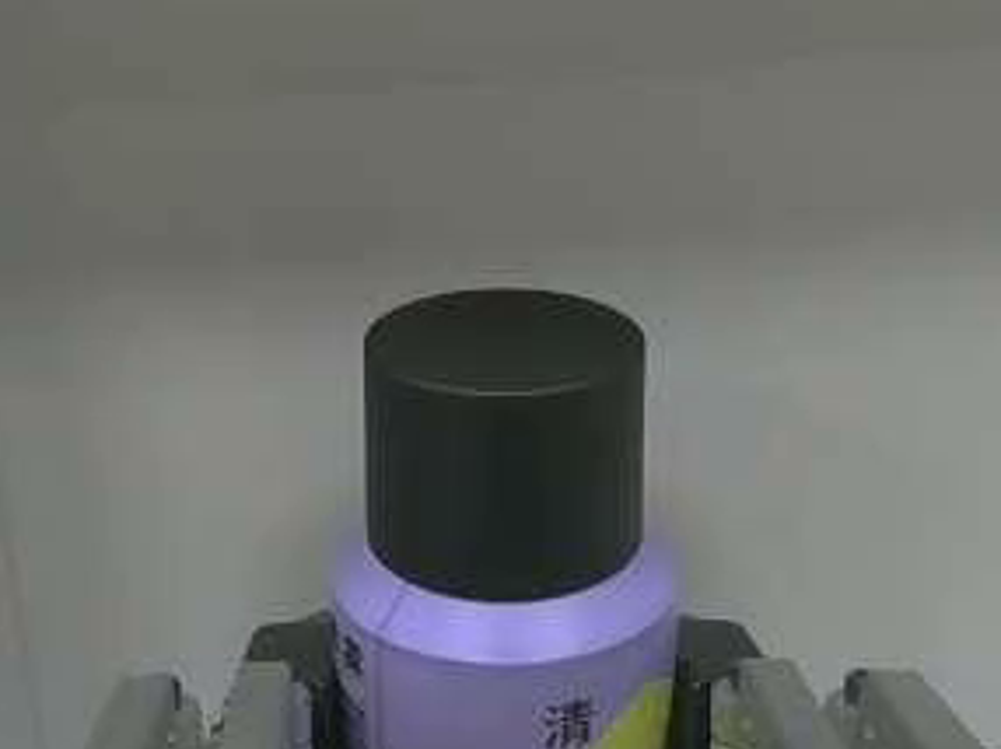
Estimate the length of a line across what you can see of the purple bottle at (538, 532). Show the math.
Real size ≈ 3.5 cm
Endpoints: (369, 532), (642, 532)
Size in the image = 642 - 369 = 273 px
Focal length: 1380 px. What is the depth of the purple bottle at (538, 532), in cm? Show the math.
Depth = focal length * real size / size in the image = 1380 * 3.5 / 273 = 17.7 cm
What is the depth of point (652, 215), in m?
0.225
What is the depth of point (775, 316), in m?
0.228
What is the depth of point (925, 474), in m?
0.234
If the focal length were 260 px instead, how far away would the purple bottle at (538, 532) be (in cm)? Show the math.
Depth = focal length * real size / size in the image = 260 * 3.5 / 273 = 3.3 cm
